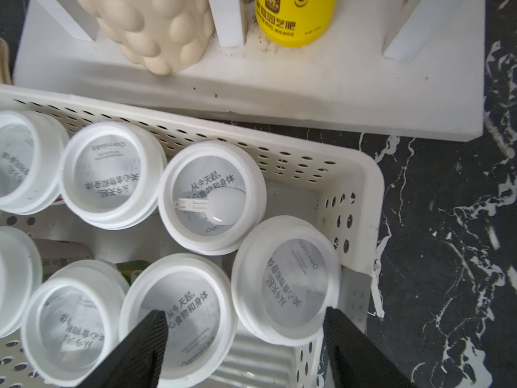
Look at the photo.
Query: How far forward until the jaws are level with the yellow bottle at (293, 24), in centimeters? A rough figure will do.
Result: Approximately 16 cm.
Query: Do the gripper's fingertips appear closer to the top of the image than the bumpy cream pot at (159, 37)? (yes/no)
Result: No.
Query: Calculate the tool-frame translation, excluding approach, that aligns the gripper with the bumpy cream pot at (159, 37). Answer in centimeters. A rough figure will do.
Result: Move the gripper 7 cm left and 12 cm up.
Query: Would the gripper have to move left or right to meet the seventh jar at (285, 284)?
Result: Right, as far as I can tell.
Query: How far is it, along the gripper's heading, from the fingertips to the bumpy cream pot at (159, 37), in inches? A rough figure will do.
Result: About 6 in, forward only.
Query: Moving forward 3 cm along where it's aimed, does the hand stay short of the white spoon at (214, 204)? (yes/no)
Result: Yes
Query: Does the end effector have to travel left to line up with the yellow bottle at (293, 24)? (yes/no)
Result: No
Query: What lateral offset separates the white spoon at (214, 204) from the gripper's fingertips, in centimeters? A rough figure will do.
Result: For the white spoon at (214, 204): 2 cm left.
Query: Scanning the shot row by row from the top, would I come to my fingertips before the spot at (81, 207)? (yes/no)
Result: No.
